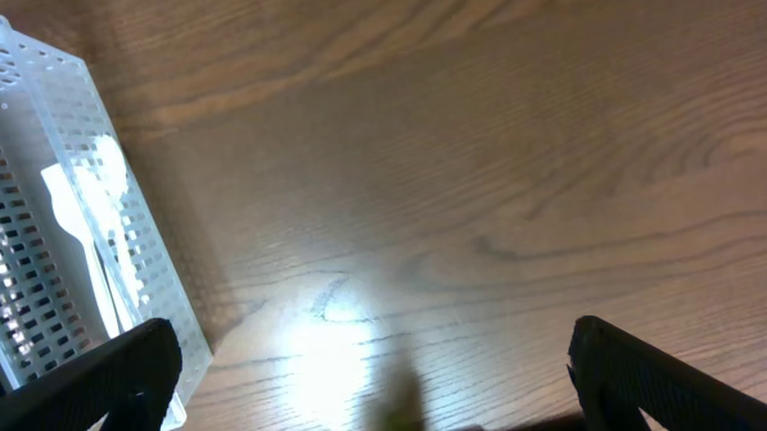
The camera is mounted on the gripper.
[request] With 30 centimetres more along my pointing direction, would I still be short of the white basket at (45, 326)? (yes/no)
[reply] no
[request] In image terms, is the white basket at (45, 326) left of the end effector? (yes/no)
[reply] yes
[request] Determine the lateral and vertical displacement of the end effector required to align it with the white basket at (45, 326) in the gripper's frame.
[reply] left by 28.9 centimetres and down by 18.7 centimetres
